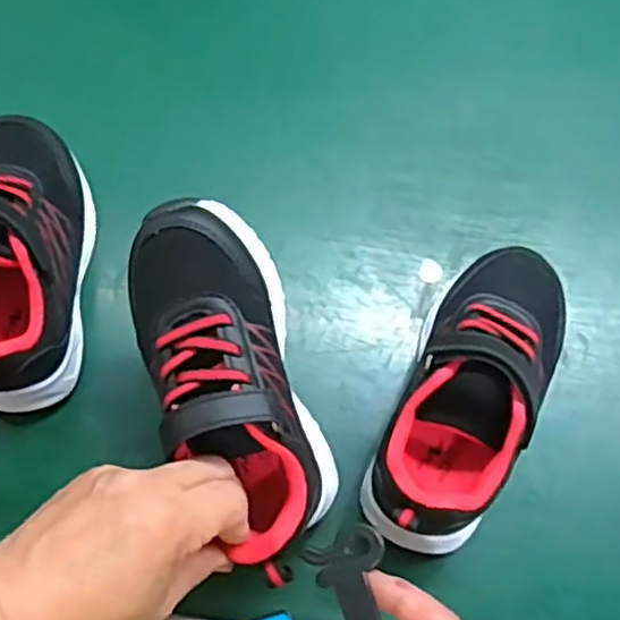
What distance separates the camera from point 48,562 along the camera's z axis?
0.874ft

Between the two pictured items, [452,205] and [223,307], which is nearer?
[223,307]

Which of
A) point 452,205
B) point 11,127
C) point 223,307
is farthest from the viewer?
point 452,205

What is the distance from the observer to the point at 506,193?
49.0 centimetres

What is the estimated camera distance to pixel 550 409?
43.2 cm

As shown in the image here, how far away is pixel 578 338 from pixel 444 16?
0.254 m

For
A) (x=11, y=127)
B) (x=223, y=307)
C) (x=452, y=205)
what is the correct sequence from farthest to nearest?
1. (x=452, y=205)
2. (x=11, y=127)
3. (x=223, y=307)

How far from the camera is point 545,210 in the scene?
47.9cm

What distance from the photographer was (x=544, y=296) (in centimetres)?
41.8

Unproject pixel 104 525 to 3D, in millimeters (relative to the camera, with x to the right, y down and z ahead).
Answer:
(-79, 83, 274)

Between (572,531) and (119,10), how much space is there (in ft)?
1.430

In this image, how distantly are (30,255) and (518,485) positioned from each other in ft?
0.935

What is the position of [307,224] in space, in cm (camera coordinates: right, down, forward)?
(-0.3, -5.0, 47.1)

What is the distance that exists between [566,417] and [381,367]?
105mm

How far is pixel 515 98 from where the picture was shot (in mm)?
538

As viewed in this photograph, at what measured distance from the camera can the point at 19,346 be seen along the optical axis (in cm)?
36.5

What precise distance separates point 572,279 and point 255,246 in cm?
20.4

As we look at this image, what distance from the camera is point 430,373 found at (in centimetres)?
35.9

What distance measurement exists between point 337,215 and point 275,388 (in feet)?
0.576

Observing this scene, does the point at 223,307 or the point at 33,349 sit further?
the point at 33,349

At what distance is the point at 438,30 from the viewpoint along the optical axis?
0.559 meters

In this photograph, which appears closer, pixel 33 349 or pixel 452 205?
pixel 33 349

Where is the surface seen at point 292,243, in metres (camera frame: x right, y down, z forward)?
(-0.012, -0.038, 0.462)
